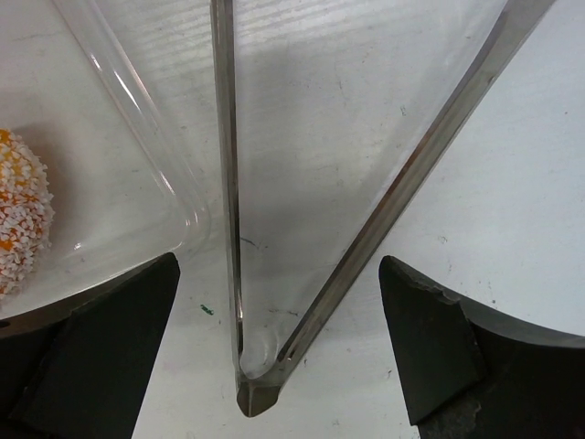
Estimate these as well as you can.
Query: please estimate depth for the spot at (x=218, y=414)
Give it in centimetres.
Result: It's roughly 21.9 cm from the lens.
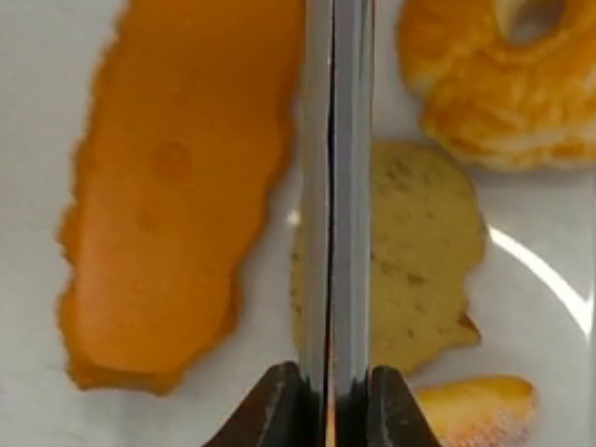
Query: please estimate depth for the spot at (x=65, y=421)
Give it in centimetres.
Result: It's roughly 44.5 cm from the lens.
